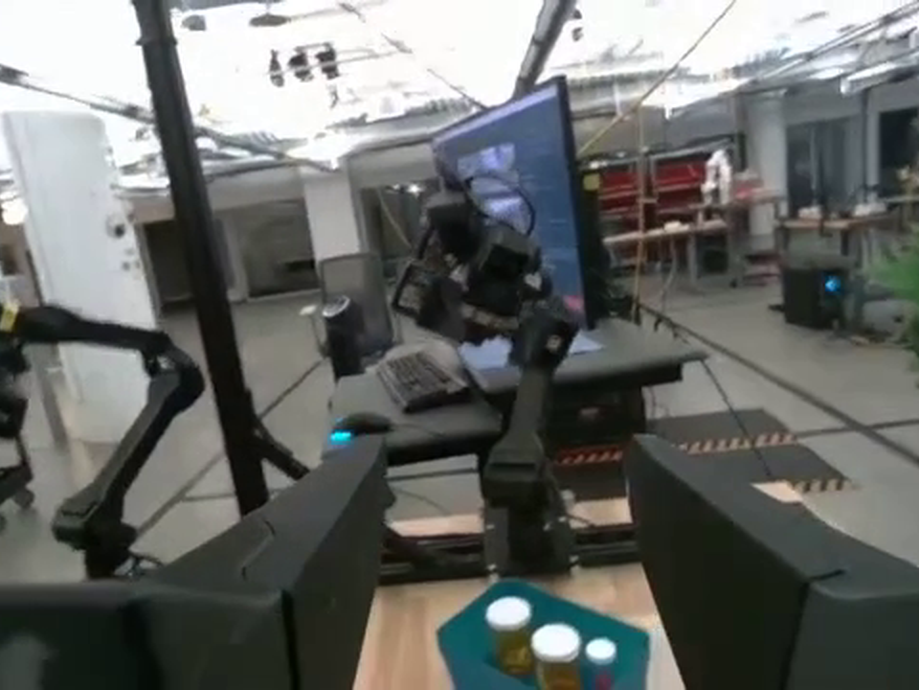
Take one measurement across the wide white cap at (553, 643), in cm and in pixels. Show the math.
True size ≈ 4.8 cm
Edge pixels: (531, 643), (581, 643)
Apparent size = 581 − 531 = 50 px
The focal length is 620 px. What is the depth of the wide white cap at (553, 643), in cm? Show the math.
Distance from the camera = focal length × true size ÷ apparent size = 620 × 4.8 ÷ 50 = 59.5 cm
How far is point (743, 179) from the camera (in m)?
5.312
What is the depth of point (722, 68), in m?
4.960
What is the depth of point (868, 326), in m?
4.814
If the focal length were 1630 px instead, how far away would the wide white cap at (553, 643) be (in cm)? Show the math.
Distance from the camera = focal length × true size ÷ apparent size = 1630 × 4.8 ÷ 50 = 156.5 cm
